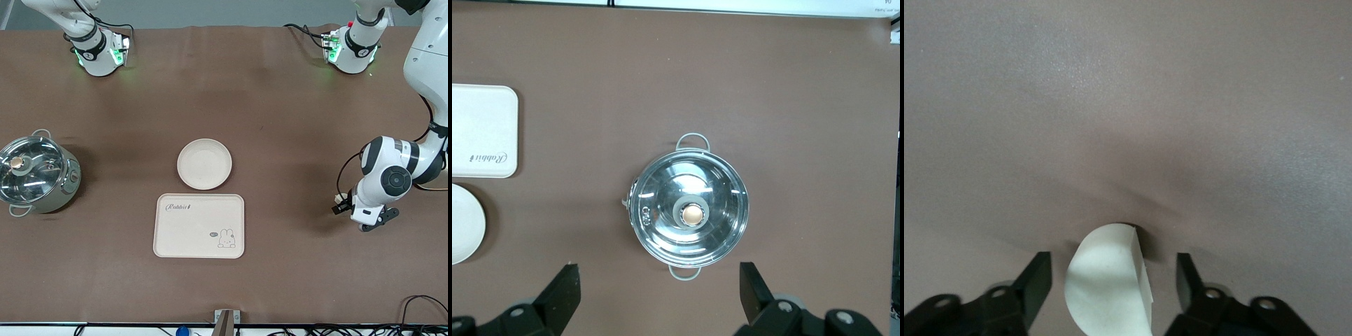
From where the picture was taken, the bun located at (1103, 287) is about 14cm away.
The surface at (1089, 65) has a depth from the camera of 15cm.
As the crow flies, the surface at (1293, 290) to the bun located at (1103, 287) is 12cm.
